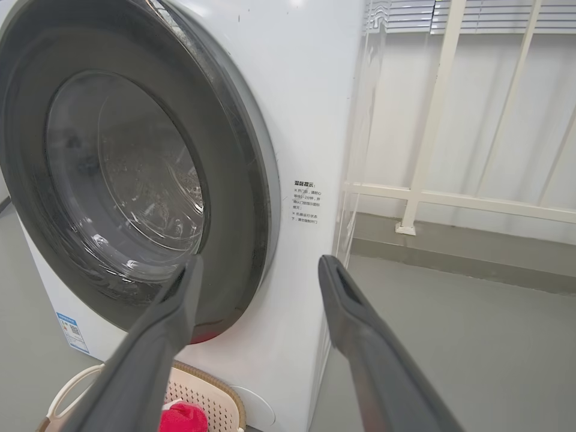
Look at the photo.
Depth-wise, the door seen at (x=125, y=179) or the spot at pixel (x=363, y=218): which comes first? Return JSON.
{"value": "door seen at (x=125, y=179)"}
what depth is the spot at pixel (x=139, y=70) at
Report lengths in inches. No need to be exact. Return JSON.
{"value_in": 12}
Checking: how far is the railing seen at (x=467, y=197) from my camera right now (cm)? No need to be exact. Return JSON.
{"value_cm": 110}
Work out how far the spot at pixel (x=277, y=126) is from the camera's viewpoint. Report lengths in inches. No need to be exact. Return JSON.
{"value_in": 12}
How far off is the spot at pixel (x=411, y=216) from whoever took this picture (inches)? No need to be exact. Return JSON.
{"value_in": 45}
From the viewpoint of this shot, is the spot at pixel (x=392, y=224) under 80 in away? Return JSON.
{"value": true}
